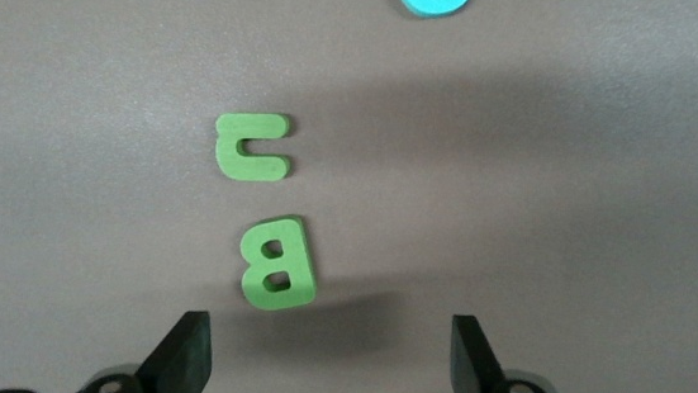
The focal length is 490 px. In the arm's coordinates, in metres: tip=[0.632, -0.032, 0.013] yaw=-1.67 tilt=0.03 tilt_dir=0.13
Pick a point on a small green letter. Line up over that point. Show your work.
Small green letter: pixel (279, 279)
Where the gripper would land: (333, 324)
Offset right in the picture ~ -0.019 m
Offset up in the picture ~ 0.017 m
Picture right, in the arm's axes = (cos(yaw), sin(yaw)) = (cos(-1.67), sin(-1.67)) = (-0.099, -0.995)
Picture up, in the arm's axes = (-sin(yaw), cos(yaw)) = (0.995, -0.099)
Move = offset right * picture right + offset up * picture up = -0.019 * (-0.099, -0.995) + 0.017 * (0.995, -0.099) = (0.019, 0.017) m
Goal = tip + move = (0.632, -0.032) + (0.019, 0.017) = (0.651, -0.015) m
Distance to move = sqrt(0.019**2 + 0.017**2) = 0.025 m
Lined up before moving (within 0.02 m)? 0.025 >= 0.02, so no
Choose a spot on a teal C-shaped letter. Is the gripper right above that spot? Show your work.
Teal C-shaped letter: pixel (428, 1)
Where the gripper would land: (333, 324)
Offset right in the picture ~ 0.035 m
Offset up in the picture ~ 0.113 m
Picture right, in the arm's axes = (cos(yaw), sin(yaw)) = (cos(-1.67), sin(-1.67)) = (-0.099, -0.995)
Picture up, in the arm's axes = (-sin(yaw), cos(yaw)) = (0.995, -0.099)
Move = offset right * picture right + offset up * picture up = 0.035 * (-0.099, -0.995) + 0.113 * (0.995, -0.099) = (0.109, -0.046) m
Goal = tip + move = (0.632, -0.032) + (0.109, -0.046) = (0.741, -0.078) m
Distance to move = sqrt(0.109**2 + (-0.046)**2) = 0.118 m
Lined up (within 0.02 m)? 0.118 >= 0.02, so no
